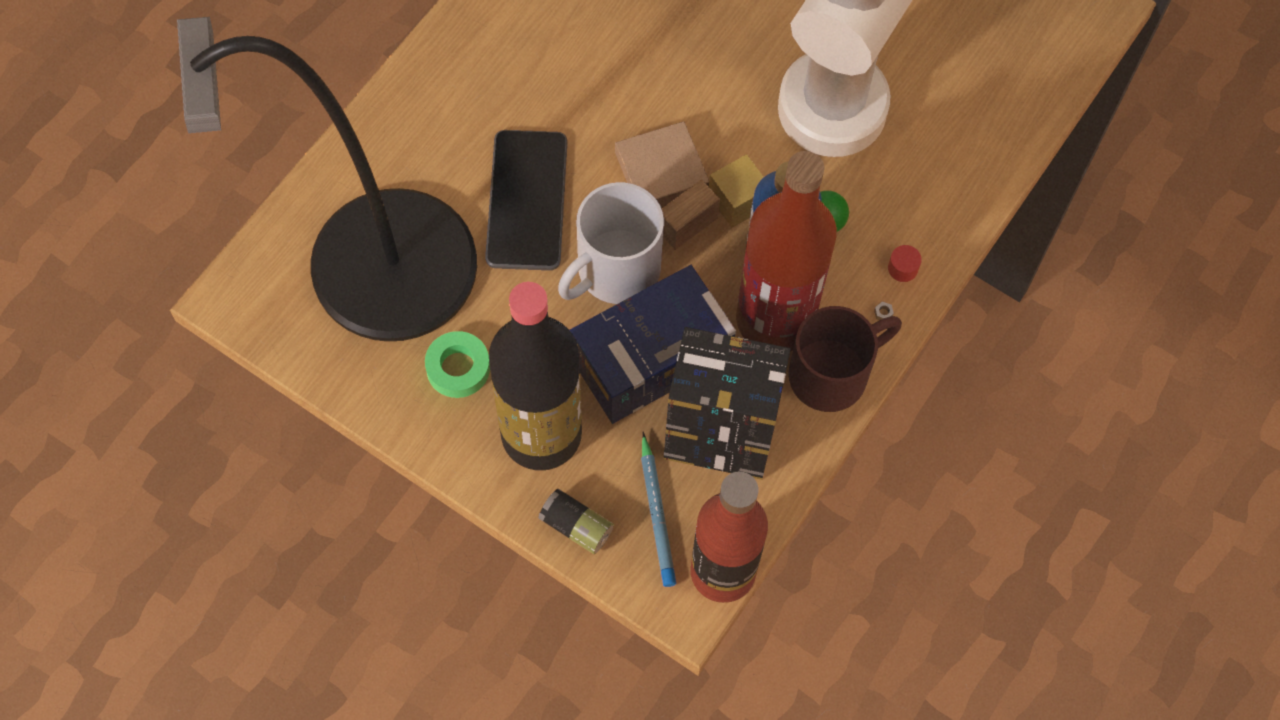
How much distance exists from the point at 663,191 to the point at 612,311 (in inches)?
6.47

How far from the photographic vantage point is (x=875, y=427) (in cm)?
253.7

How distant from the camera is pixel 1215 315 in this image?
2609 mm

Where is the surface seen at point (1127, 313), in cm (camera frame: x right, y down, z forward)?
(68.5, -6.5, 260.8)

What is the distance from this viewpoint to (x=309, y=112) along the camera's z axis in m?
2.713

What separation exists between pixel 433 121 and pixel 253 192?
0.871m

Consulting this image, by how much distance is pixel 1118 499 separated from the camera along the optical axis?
250.3 cm

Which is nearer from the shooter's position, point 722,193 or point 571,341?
point 571,341

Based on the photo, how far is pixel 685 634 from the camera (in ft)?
5.460

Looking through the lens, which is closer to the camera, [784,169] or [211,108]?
[211,108]

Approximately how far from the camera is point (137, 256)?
8.595 ft

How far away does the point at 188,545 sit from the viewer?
245.9cm

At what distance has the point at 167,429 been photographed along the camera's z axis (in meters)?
2.521

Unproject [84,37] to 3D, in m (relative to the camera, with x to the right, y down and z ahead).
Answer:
(-0.824, -0.479, 2.756)

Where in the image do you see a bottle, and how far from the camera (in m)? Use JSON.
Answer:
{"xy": [729, 540], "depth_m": 1.530}

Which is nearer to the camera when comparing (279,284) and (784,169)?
(784,169)

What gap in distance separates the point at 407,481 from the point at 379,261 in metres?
0.764

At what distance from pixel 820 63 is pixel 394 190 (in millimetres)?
431
